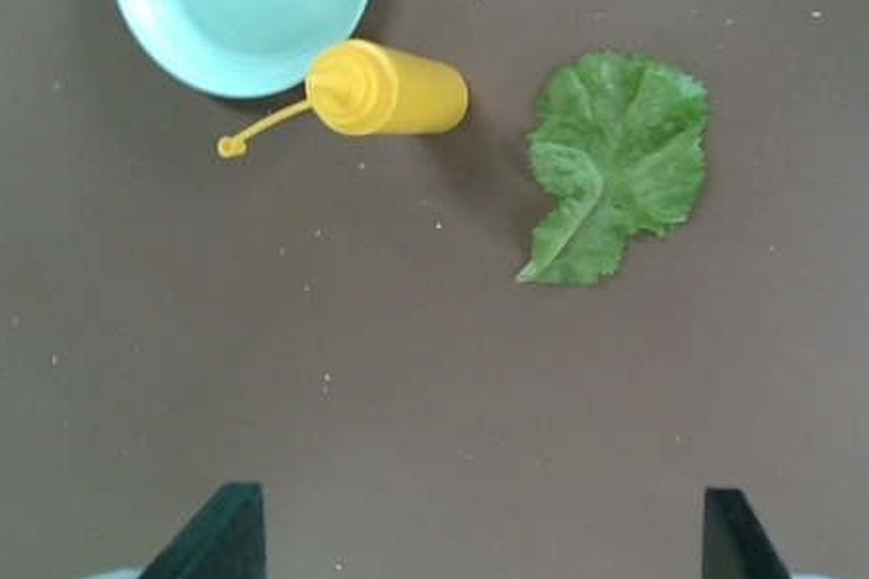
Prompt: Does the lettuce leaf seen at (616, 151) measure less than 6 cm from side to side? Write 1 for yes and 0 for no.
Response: 0

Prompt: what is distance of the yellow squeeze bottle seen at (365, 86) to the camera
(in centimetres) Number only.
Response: 36.5

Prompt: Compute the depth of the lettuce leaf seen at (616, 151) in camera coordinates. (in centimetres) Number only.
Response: 48.8

